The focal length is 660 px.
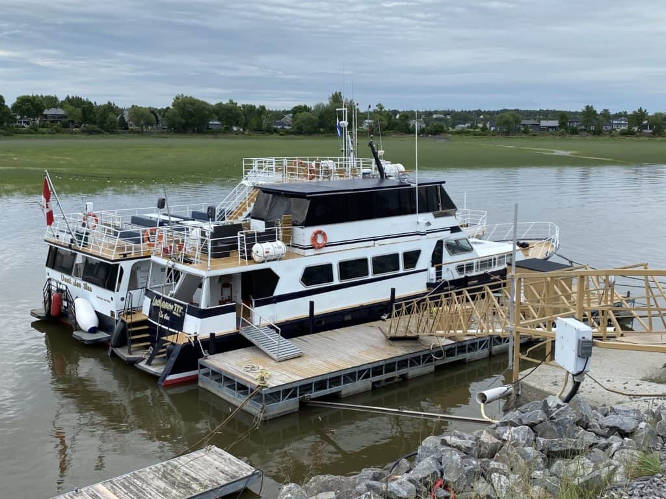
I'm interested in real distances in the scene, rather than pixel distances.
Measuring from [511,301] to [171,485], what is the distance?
7.64 m

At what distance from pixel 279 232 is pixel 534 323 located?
6.98 m

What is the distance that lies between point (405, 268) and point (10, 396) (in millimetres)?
10668

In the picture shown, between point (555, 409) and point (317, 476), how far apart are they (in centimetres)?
404

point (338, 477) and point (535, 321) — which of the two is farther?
point (535, 321)

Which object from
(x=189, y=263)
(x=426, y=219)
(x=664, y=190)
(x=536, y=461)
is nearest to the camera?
(x=536, y=461)

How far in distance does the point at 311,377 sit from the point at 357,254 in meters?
4.68

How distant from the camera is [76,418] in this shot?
1430 centimetres

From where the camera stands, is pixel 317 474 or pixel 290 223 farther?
pixel 290 223

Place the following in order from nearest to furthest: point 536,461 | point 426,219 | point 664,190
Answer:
1. point 536,461
2. point 426,219
3. point 664,190

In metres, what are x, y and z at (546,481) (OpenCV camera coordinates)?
(2.75, 2.99, 8.52)

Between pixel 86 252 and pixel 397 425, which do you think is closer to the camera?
pixel 397 425

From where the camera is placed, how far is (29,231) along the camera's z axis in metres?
33.2

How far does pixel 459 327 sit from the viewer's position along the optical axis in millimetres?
16922

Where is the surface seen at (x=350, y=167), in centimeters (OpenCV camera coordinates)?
(59, -282, 2262)

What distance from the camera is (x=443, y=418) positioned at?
13664 mm

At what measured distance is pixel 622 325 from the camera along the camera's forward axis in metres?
20.5

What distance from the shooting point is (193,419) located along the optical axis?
14.4 meters

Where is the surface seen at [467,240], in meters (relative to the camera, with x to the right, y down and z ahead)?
(4.17, -0.29, 20.48)

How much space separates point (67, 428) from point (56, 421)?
497 mm

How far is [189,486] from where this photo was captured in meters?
10.6

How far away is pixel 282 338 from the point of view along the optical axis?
16.0 m

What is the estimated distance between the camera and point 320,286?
17391 mm
